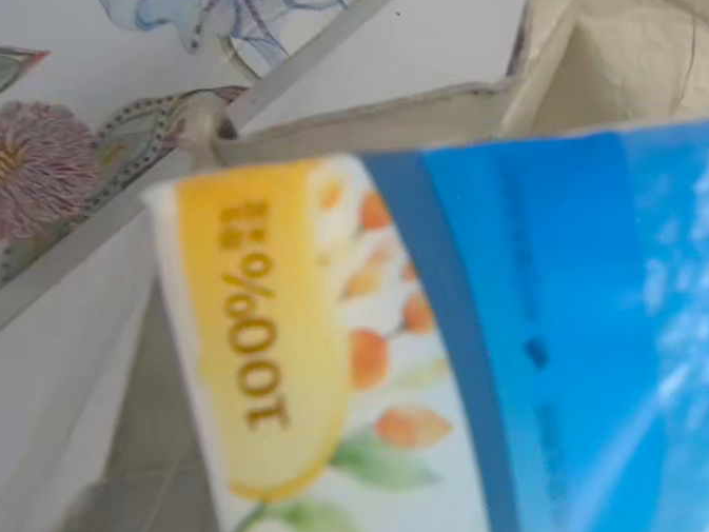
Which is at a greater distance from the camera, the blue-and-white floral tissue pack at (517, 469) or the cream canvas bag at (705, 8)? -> cream canvas bag
